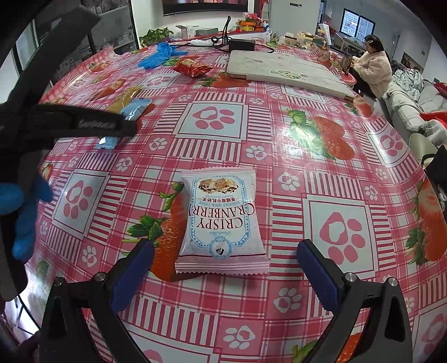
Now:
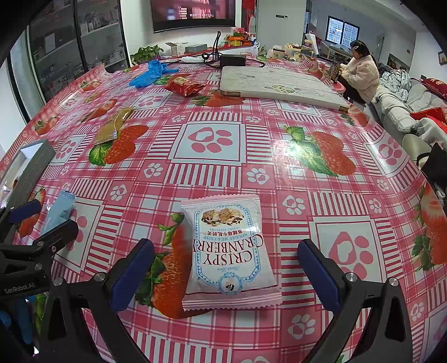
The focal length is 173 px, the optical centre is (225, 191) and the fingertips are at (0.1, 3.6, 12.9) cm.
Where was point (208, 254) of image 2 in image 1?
[202, 218]
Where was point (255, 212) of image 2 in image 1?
[250, 183]
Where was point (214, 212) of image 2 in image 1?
[211, 181]
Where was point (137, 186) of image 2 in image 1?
[141, 158]
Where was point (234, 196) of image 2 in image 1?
[231, 168]
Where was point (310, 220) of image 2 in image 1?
[304, 197]
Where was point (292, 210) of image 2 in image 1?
[287, 186]
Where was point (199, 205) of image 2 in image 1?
[198, 174]
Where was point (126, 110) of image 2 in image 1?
[134, 89]
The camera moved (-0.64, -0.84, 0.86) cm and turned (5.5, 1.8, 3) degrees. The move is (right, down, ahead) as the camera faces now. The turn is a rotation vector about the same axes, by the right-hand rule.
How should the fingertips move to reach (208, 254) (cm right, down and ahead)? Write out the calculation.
Match in image 1: (202, 218)
Lens distortion: too large to triangulate
Depth by eye ~ 9.0 cm
Right of the camera ~ -0.9 cm
Down from the camera ~ 3.5 cm
Offset = (right, down, depth) - fingertips = (-0.9, 3.5, 9.0) - (0.1, 3.6, 12.9) = (-1.0, -0.1, -3.9) cm
If I closed now, would that point be between the fingertips? maybe
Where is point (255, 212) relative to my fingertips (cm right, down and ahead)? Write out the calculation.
Match in image 1: (250, 183)
Lens distortion: small
Without the rotation = (250, 183) rotated by (-5.5, -1.8, -3) degrees = (244, 198)
Disparity in y = 198 - 212 = -14 px
Pixels from centre = 198 - 191 = 7 px
Depth = (focal length * move down - pixels from centre * move ahead) / disparity = (173 * (-0.84) - 7 * 0.86) / (-14) = (-145.32 - 6.02) / (-14) = -151.34 / (-14) = 10.8 cm
Right of the camera = (x - centre x) * depth / focal length = (255 - 225) * 10.8 / 173 = 1.9 cm
Down from the camera = (y - centre y) * depth / focal length = (212 - 191) * 10.8 / 173 = 1.3 cm
Offset = (right, down, depth) - fingertips = (1.9, 1.3, 10.8) - (0.1, 3.6, 12.9) = (1.8, -2.3, -2.1) cm
If I closed now, would that point be between the fingertips? no
